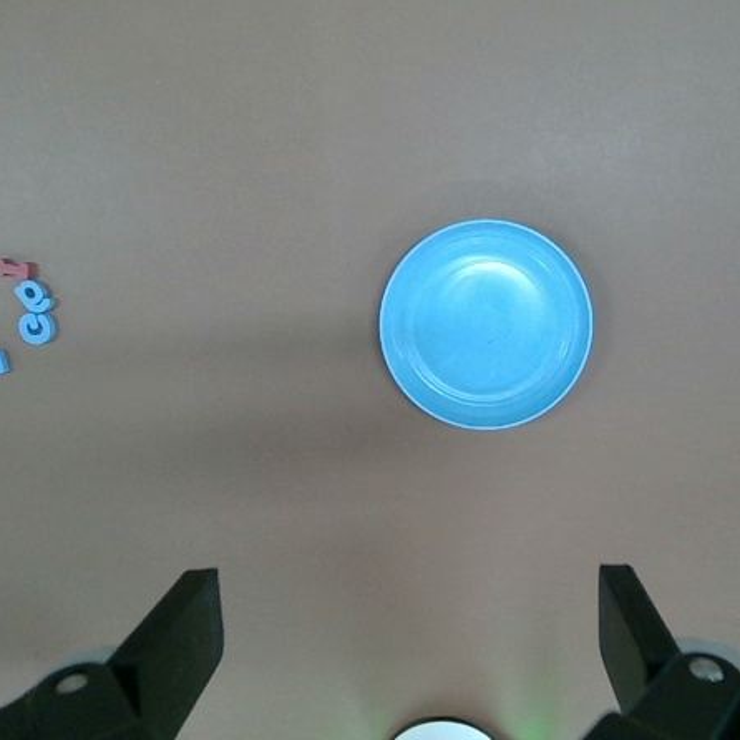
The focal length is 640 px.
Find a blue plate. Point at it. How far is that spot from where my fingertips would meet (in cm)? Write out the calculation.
Where the fingertips would meet: pixel (409, 578), depth ≈ 16.4 cm
Blue plate: pixel (485, 322), depth ≈ 61.4 cm
Forward = object depth - fingertip depth = 61.4 - 16.4 = 45.0 cm
Right of the fingertips ≈ 4.3 cm
Down from the fingertips ≈ -8.0 cm
Straight-line distance = √(forward² + right² + down²) = √(45.0² + 4.3² + (-8.0)²) = 45.9 cm
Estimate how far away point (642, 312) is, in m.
0.61
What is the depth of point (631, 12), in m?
0.57
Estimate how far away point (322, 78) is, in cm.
58.4
